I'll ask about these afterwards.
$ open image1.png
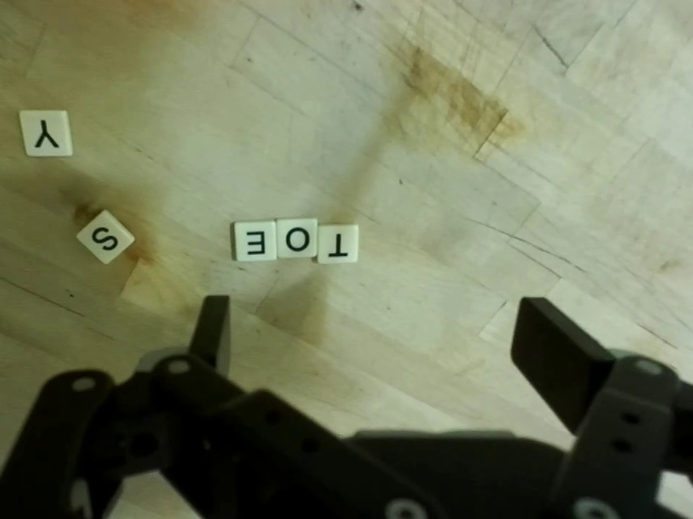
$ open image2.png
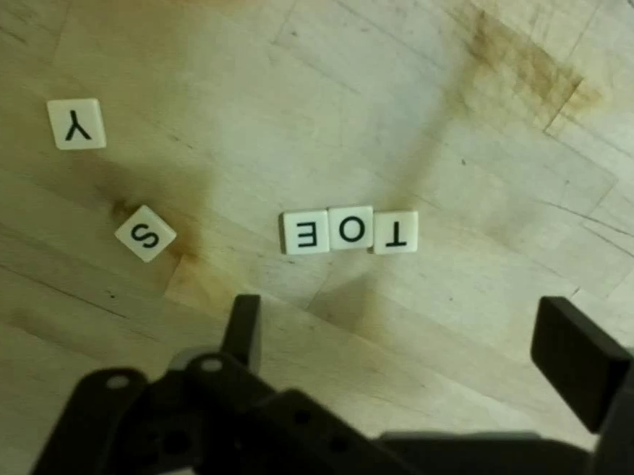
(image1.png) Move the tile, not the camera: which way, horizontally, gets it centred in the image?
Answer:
right
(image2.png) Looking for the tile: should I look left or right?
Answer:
left
